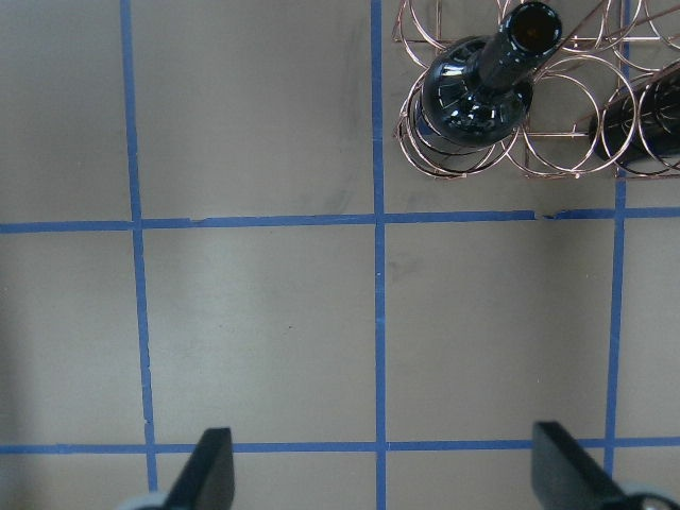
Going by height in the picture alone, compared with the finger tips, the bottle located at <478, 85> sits higher.
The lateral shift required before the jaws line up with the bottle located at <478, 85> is 6.6 cm to the right.
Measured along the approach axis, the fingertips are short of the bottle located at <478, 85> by 13.8 cm.
